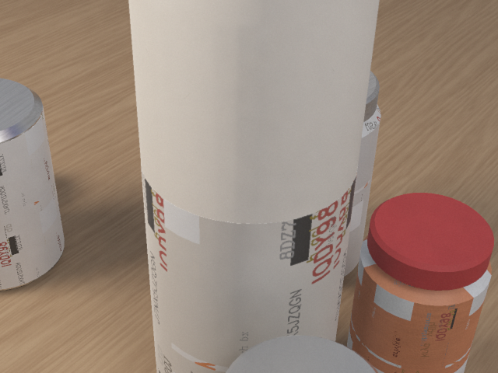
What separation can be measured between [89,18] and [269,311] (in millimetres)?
549

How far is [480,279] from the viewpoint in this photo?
1.156 ft

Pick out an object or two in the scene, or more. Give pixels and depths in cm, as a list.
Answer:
- jar (420, 284): 34.0 cm

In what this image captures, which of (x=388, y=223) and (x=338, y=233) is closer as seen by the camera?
(x=338, y=233)

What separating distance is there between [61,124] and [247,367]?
391 millimetres

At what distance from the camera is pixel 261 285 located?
298 mm

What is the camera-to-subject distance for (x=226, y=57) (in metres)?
0.240

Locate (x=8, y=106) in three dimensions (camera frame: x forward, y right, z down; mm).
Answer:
(427, -133, -44)

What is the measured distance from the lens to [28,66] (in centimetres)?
69.6

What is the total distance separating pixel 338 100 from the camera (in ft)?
0.857

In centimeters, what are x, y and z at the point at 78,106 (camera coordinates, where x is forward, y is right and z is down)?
(64.1, -14.2, -6.6)

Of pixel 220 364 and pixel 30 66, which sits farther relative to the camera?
pixel 30 66

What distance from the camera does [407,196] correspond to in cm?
37.4

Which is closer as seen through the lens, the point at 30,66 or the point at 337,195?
the point at 337,195

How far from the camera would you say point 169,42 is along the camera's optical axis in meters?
0.246

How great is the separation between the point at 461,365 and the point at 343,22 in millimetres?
209

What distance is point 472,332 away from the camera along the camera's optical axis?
1.214 ft

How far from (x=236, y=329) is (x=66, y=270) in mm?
203
